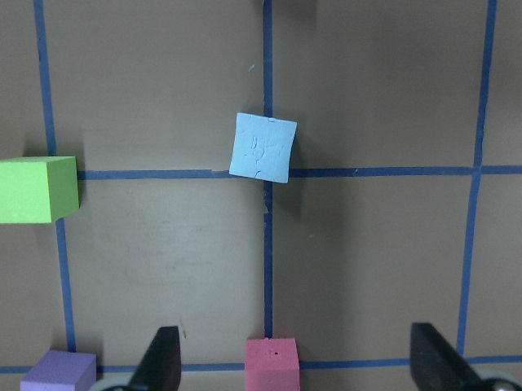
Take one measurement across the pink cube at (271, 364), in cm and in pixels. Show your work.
Actual size ≈ 5.8 cm
Edges: (245, 364), (298, 364)
Apparent size = 298 − 245 = 53 px
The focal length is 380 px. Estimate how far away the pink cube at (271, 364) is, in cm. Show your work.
Distance = focal length × actual size / apparent size = 380 × 5.8 / 53 = 41.6 cm
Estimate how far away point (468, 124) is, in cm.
42.8
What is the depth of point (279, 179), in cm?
37.4
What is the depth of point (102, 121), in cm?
41.7
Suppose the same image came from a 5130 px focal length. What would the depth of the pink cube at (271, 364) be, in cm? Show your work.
Distance = focal length × actual size / apparent size = 5130 × 5.8 / 53 = 561.4 cm
